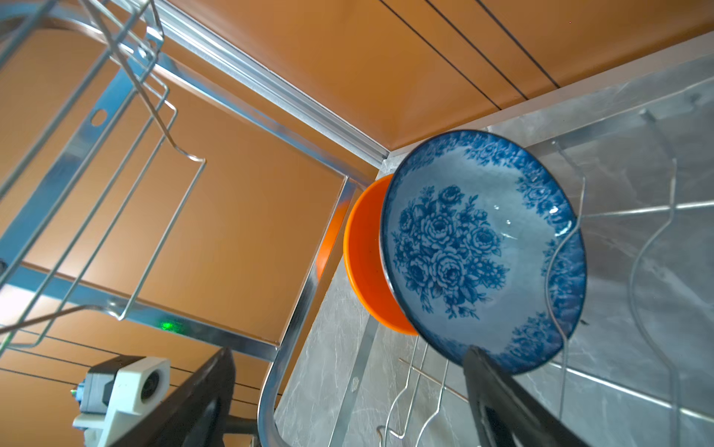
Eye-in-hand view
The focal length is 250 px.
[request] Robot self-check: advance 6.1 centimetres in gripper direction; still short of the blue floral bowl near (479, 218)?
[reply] Yes.
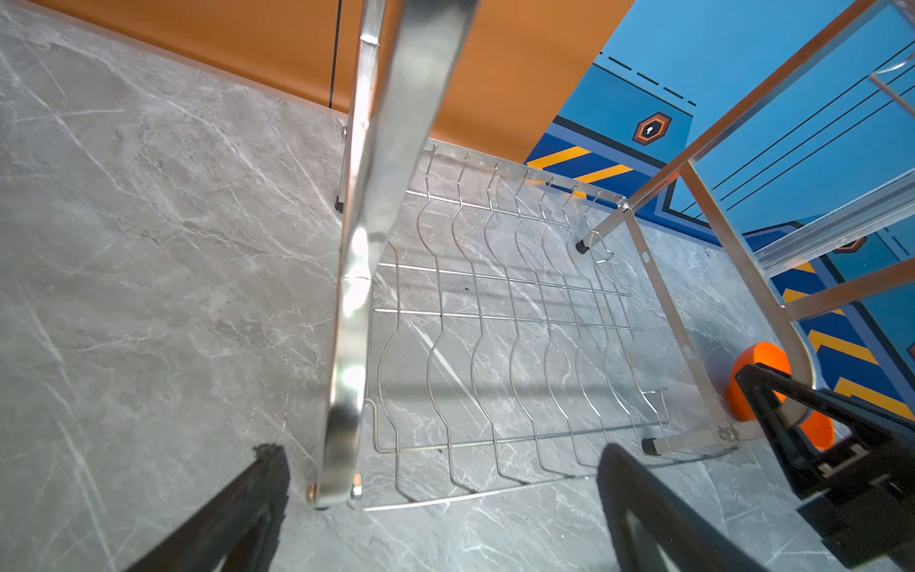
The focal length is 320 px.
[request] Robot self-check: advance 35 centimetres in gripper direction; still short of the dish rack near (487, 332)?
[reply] No.
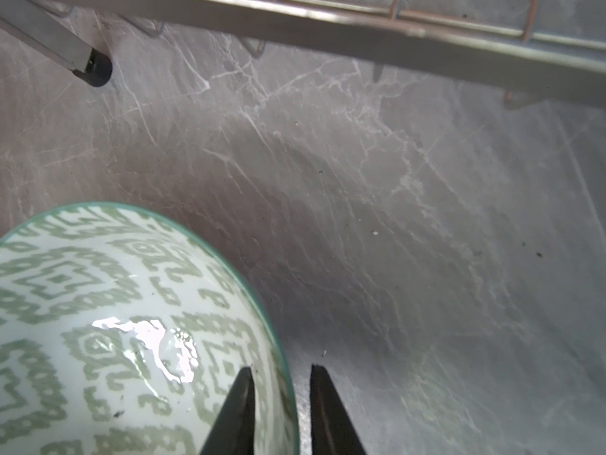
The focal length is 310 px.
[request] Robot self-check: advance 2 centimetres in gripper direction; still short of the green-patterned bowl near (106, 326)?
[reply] Yes.
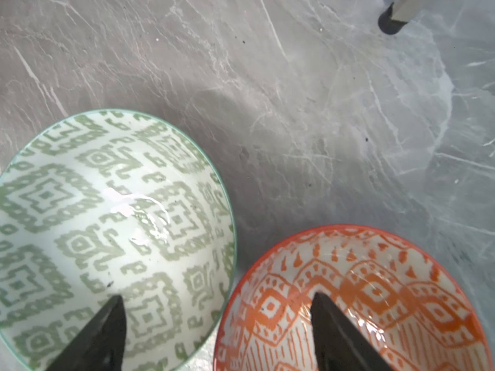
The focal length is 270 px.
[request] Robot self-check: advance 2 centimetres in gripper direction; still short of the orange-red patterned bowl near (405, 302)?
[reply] Yes.
